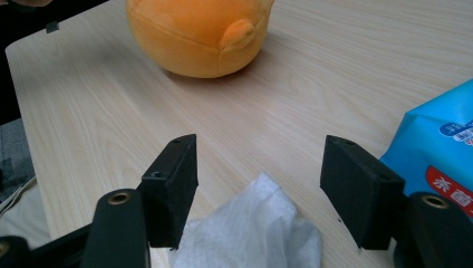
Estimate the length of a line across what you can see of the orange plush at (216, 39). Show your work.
Actual span ≈ 12.3 cm
Edges: (136, 39), (264, 39)
Span in pixels = 264 − 136 = 128 px
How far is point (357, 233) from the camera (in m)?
0.074
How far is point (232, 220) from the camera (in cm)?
13.8
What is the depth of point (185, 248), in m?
0.147
